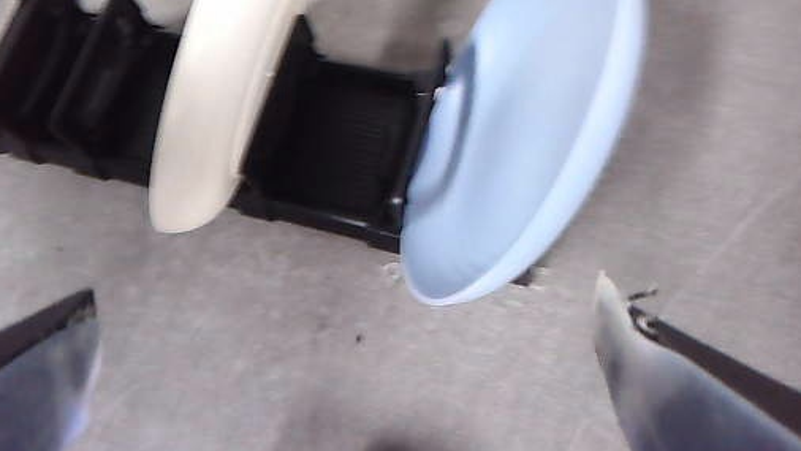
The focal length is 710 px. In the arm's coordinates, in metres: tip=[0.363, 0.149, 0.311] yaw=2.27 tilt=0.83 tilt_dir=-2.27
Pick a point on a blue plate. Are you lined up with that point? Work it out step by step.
Blue plate: at (529, 111)
Where the gripper would land if lowered vertically: (445, 442)
Offset right in the picture ≈ 0.056 m
Offset up in the picture ≈ 0.152 m
Picture right, in the arm's axes = (cos(yaw), sin(yaw)) = (cos(2.27), sin(2.27)) = (-0.644, 0.765)
Picture up, in the arm's axes = (-sin(yaw), cos(yaw)) = (-0.765, -0.644)
Move = offset right · picture right + offset up · picture up = 0.056 · (-0.644, 0.765) + 0.152 · (-0.765, -0.644) = (-0.152, -0.055) m
Target = tip + move = (0.363, 0.149) + (-0.152, -0.055) = (0.211, 0.094) m
Length of the move = √((-0.152)² + (-0.055)²) = 0.162 m
Lined up (within 0.02 m)? 0.162 ≥ 0.02, so no
